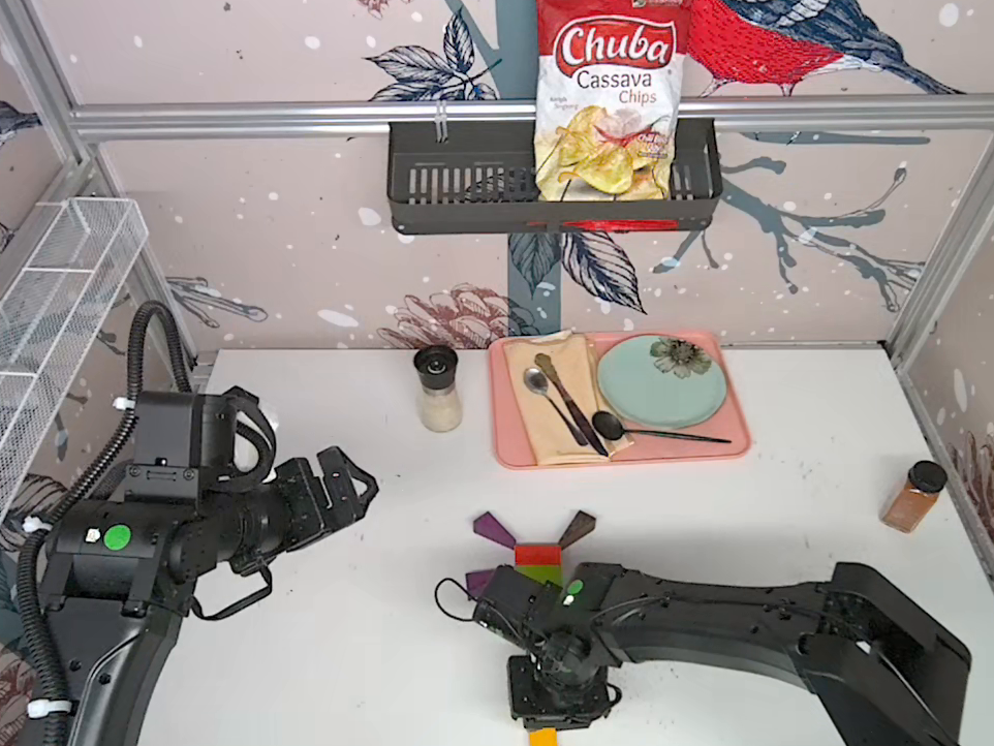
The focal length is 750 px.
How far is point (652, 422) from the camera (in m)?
1.114
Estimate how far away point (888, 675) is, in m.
0.509
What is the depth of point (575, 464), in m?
1.080
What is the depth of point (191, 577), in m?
0.463
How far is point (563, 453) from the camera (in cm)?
107.5
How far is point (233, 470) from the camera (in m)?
0.543
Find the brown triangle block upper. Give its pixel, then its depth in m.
(583, 523), 0.993 m
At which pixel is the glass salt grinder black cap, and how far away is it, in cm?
(441, 411), 109.1 cm
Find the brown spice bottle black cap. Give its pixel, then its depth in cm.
(906, 510), 97.6 cm
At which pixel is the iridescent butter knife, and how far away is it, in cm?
(595, 441), 110.3 cm
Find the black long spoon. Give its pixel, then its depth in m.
(607, 424), 1.108 m
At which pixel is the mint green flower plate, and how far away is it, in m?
(640, 380), 1.166 m
